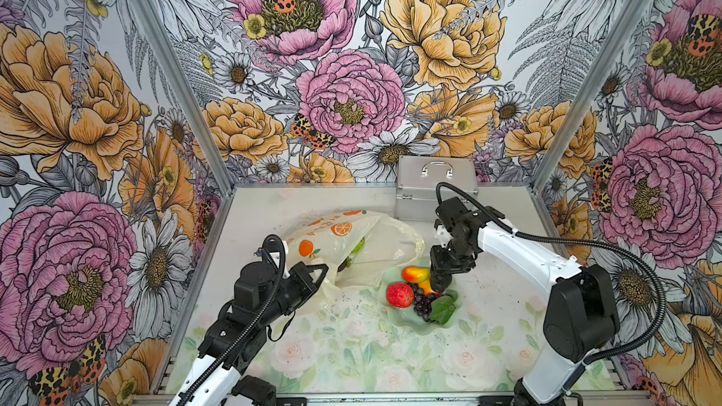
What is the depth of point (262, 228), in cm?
112.0
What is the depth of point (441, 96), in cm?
101.6
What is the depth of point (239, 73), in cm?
95.3
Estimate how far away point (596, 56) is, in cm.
92.3
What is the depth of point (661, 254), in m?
0.756
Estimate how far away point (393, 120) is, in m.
1.075
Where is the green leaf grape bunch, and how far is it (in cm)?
(438, 309), 83.9 cm
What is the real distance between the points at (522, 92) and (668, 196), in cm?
47.9
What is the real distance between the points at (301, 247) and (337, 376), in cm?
33.1
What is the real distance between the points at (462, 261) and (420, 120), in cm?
52.6
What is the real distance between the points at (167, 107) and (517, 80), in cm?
102.4
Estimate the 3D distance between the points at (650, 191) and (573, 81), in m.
0.404
